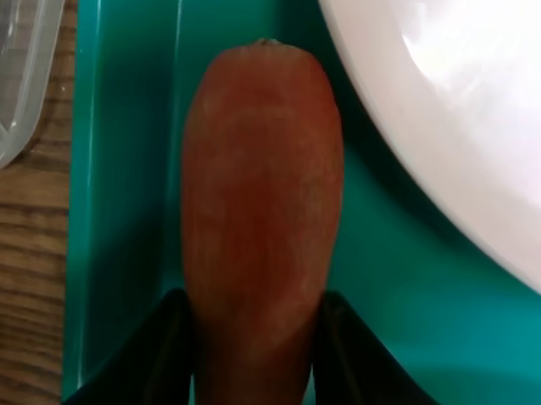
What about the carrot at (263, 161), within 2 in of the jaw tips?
Yes.

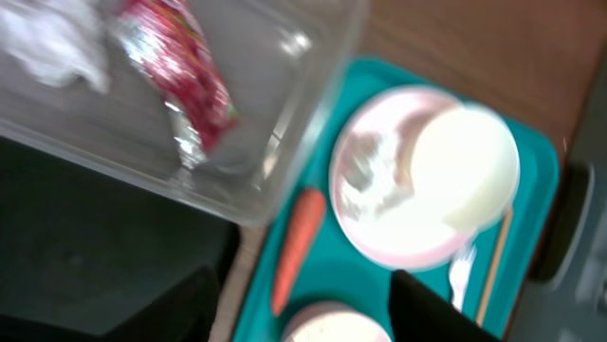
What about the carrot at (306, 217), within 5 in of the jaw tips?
No.

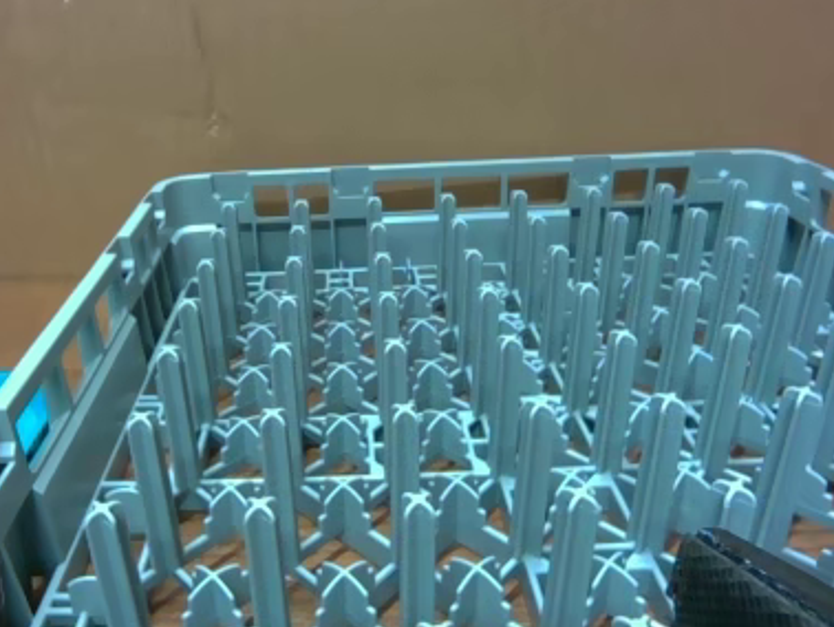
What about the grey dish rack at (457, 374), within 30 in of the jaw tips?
Yes.

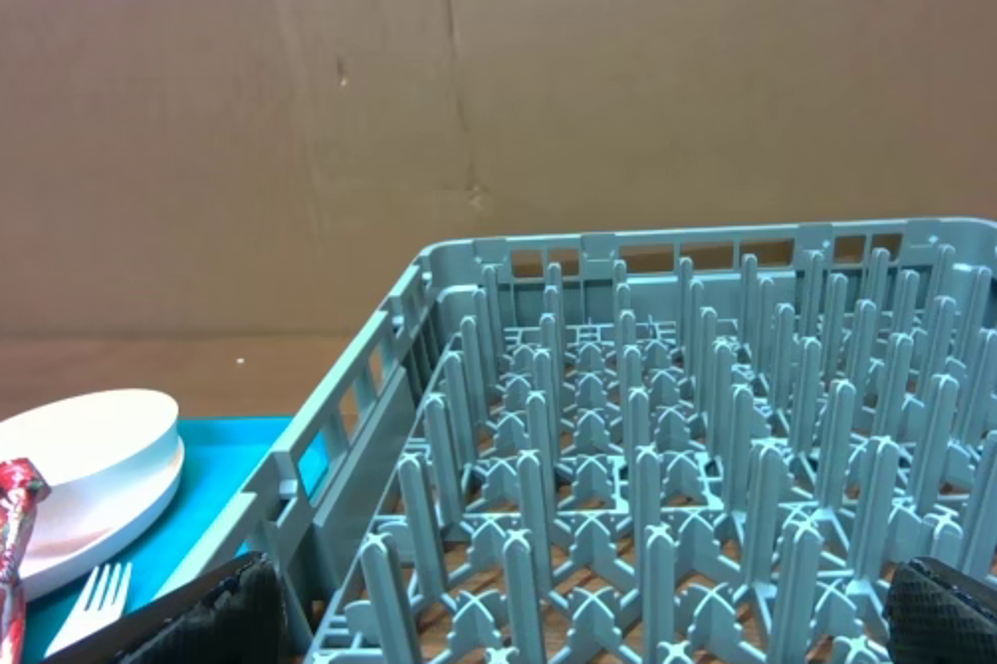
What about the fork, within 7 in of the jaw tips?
No.

